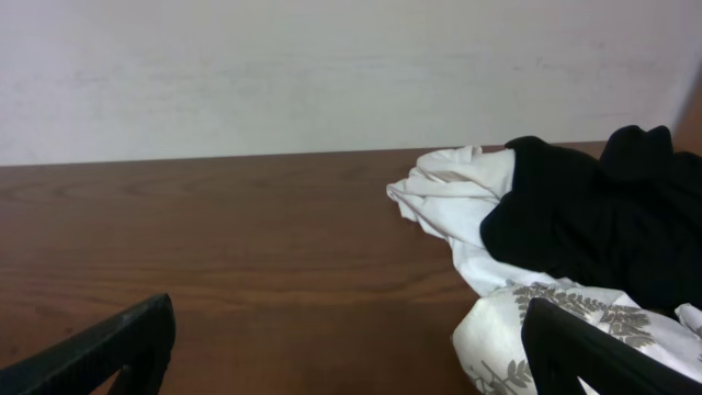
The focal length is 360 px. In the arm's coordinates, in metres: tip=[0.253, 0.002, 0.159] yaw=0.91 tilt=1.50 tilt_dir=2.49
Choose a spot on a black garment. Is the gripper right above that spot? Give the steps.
Black garment: pixel (596, 219)
Going straight down, the gripper lands: below the picture
Error right in the picture ≈ 0.216 m
Error up in the picture ≈ 0.206 m
Picture right, in the arm's axes = (cos(yaw), sin(yaw)) = (cos(0.91), sin(0.91)) = (0.614, 0.790)
Picture up, in the arm's axes = (-sin(yaw), cos(yaw)) = (-0.790, 0.614)
Move = error right × picture right + error up × picture up = 0.216 × (0.614, 0.790) + 0.206 × (-0.790, 0.614) = (-0.030, 0.297) m
Target = tip + move = (0.253, 0.002) + (-0.030, 0.297) = (0.223, 0.299) m
Distance to move = √((-0.030)² + 0.297²) = 0.299 m
Lined up (within 0.02 m)? 0.299 ≥ 0.02, so no
